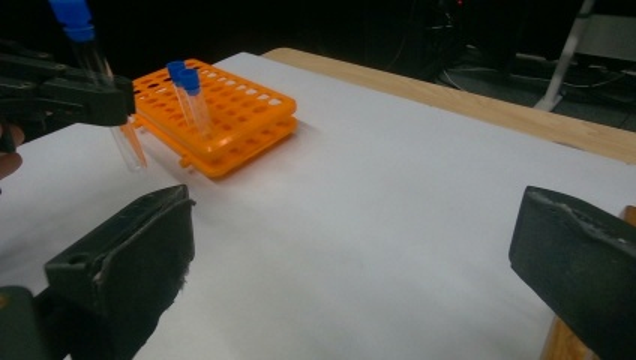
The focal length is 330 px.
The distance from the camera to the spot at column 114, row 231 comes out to 63 mm.
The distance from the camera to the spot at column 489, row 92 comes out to 1652 mm.
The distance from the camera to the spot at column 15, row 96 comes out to 179 mm.
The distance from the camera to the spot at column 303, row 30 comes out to 1614 mm.
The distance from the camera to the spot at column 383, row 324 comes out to 215 mm.
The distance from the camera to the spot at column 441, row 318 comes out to 214 mm.
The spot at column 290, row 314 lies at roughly 227 mm from the camera.
